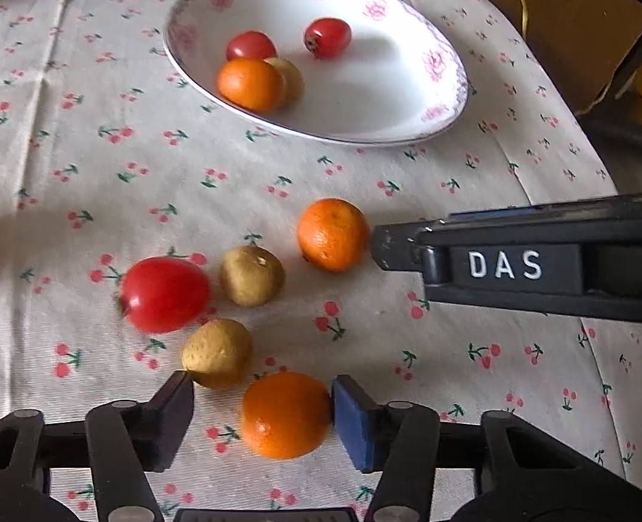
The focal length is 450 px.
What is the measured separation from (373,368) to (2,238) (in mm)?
184

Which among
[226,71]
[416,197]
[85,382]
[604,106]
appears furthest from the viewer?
[604,106]

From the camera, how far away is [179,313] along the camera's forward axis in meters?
0.16

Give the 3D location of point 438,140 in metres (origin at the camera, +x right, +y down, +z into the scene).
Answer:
(0.076, -0.076, 0.274)

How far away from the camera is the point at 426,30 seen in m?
0.28

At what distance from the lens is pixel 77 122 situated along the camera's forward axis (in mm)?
216

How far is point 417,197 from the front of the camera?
0.810 feet

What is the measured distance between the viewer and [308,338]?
19.2 centimetres

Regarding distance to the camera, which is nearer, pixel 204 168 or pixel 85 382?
pixel 85 382

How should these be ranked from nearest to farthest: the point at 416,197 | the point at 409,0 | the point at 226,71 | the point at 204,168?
the point at 226,71, the point at 204,168, the point at 416,197, the point at 409,0

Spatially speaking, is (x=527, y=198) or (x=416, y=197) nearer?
(x=416, y=197)

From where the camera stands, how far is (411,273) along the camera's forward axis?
0.727ft

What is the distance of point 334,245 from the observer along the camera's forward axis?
0.634ft

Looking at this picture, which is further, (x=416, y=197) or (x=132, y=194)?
(x=416, y=197)

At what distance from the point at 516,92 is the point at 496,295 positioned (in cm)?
29.9

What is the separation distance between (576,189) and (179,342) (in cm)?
28.6

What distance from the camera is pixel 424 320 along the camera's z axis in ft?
0.69

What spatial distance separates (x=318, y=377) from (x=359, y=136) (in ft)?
0.43

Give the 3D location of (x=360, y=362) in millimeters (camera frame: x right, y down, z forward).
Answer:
(18, 44, 193)

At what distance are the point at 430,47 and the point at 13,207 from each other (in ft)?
0.91

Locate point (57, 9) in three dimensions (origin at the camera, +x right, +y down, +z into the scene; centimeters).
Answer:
(-19.2, -19.6, 26.0)

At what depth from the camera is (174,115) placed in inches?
9.18

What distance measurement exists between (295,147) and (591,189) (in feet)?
0.75
